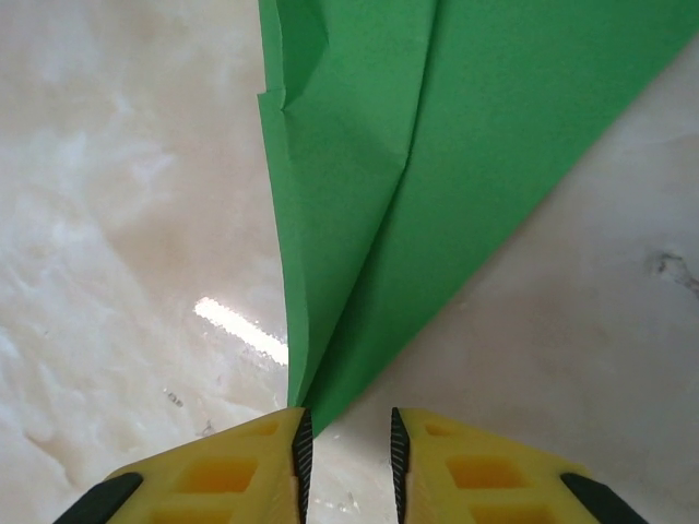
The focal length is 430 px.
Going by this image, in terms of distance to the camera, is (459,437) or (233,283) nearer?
(459,437)

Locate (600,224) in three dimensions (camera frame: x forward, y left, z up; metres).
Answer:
(0.094, -0.055, 0.009)

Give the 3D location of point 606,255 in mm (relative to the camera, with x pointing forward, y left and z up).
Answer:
(94, -57, 2)

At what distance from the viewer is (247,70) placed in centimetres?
11.2

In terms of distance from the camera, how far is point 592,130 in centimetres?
9.2

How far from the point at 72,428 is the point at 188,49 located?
124 millimetres

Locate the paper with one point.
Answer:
[437,164]

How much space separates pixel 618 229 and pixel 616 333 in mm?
23

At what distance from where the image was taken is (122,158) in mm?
125

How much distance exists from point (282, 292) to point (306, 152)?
0.037 m

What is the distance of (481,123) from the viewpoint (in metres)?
0.096

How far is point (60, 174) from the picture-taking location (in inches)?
5.17

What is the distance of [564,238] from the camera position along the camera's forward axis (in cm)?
9.6

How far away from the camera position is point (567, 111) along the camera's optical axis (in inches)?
3.65

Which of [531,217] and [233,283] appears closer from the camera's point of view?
[531,217]

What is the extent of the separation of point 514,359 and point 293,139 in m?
0.075

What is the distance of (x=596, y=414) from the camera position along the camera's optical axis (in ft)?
0.321

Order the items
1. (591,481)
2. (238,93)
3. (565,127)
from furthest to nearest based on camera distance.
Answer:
(238,93)
(565,127)
(591,481)
